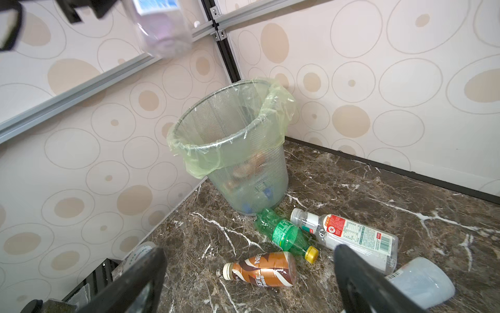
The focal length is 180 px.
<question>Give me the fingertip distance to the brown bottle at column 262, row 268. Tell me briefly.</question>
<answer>Distance is 12.3 inches.</answer>
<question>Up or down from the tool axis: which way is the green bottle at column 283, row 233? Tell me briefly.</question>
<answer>It's down in the gripper's frame.</answer>
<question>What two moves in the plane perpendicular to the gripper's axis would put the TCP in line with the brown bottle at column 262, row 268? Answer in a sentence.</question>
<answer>It's 1.0 inches right and 10.5 inches down in the gripper's frame.</answer>
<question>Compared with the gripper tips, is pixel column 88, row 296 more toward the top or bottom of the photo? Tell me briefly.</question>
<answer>Pixel column 88, row 296 is closer to the bottom edge than the gripper tips.</answer>
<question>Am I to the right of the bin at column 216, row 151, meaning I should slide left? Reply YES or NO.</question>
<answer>YES</answer>
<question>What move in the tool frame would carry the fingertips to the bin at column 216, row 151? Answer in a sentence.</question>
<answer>Move the gripper 2.5 inches left, 2.0 inches down and 9.0 inches forward.</answer>
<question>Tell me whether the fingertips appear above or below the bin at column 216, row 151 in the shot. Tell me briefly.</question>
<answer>In the shot, the fingertips are below the bin at column 216, row 151.</answer>
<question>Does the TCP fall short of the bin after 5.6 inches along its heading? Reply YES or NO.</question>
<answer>YES</answer>
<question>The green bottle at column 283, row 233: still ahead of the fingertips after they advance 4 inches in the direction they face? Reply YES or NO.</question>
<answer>YES</answer>
